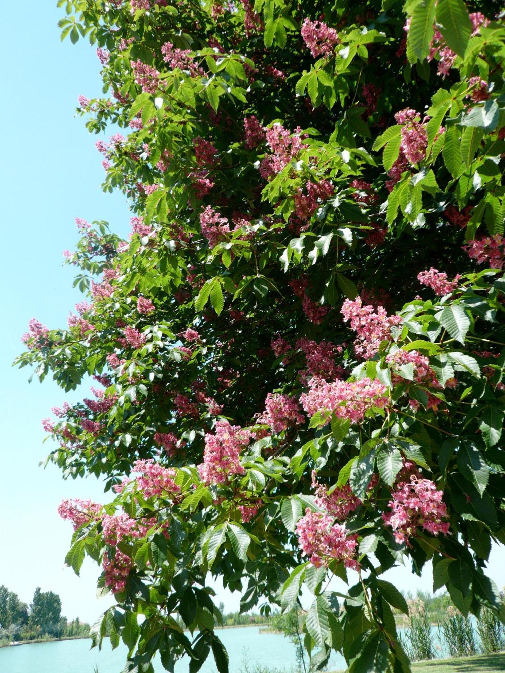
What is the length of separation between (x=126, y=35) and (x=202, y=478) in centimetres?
405

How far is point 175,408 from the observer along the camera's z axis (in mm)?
4445

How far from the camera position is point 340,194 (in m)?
2.97

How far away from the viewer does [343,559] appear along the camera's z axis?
201cm

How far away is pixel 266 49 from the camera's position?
4.64 metres

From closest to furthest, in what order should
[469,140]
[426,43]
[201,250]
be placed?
[426,43] < [469,140] < [201,250]

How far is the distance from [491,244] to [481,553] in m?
1.50

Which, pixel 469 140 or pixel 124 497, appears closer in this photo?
pixel 469 140

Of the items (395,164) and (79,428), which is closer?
(395,164)

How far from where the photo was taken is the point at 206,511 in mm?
2680

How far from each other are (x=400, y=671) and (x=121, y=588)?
1447 mm

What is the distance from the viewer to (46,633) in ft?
85.2

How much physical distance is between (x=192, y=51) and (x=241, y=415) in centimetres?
302

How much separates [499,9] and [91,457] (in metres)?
4.93

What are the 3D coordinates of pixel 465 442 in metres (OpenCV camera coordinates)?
(0.88, 0.44, 2.03)

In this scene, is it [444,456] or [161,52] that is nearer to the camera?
[444,456]

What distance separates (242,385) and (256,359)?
315 millimetres

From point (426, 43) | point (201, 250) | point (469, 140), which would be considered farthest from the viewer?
point (201, 250)

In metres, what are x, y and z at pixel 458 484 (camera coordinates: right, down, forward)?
(0.86, 0.62, 2.06)

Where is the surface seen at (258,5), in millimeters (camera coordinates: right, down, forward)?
(42, -2347, 3490)

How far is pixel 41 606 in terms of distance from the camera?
28.6 m

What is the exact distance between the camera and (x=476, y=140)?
1.84 meters

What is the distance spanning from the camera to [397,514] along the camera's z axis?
196 centimetres
